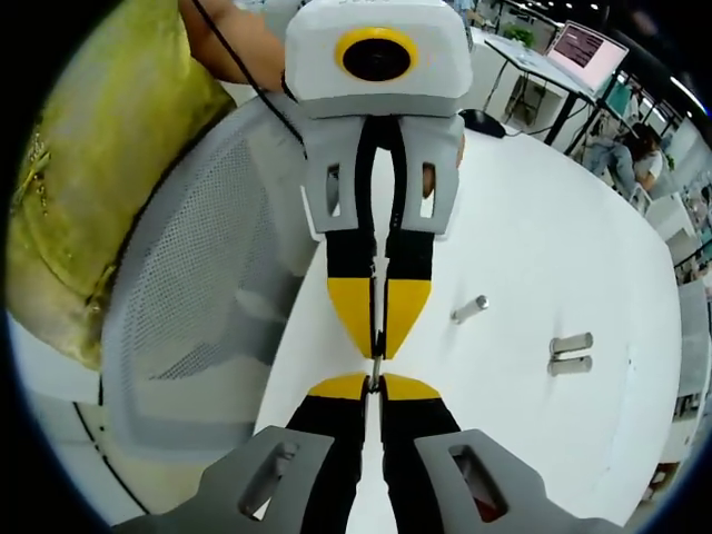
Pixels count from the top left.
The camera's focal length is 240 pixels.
Checking point (480, 162) against point (186, 287), the one with less depth is point (186, 287).
Between point (480, 162) and point (507, 137), the distance is 157 millimeters.
The z-distance from the camera to point (209, 147) is 166 millimeters.
Point (507, 137) sits deeper in the scene than point (310, 348), by 149 millimeters.
